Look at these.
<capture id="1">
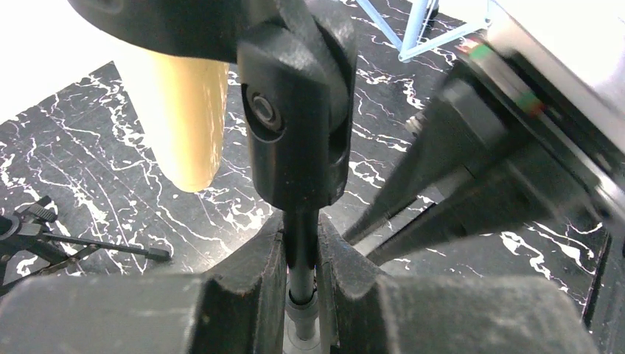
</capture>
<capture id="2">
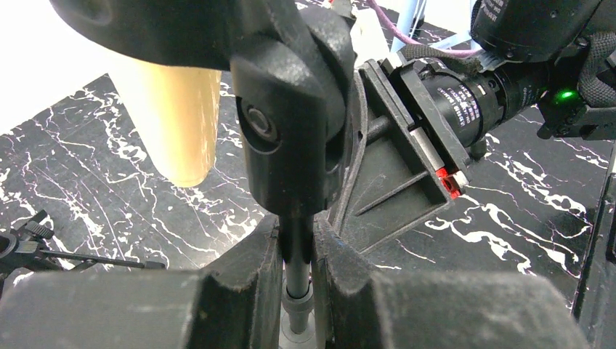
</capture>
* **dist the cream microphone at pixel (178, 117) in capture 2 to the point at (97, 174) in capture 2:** 38 cm
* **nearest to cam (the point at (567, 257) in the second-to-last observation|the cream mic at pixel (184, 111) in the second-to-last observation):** The cream mic at pixel (184, 111) in the second-to-last observation
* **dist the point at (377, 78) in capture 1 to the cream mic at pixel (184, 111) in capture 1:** 44 cm
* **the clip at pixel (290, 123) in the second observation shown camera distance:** 7 cm
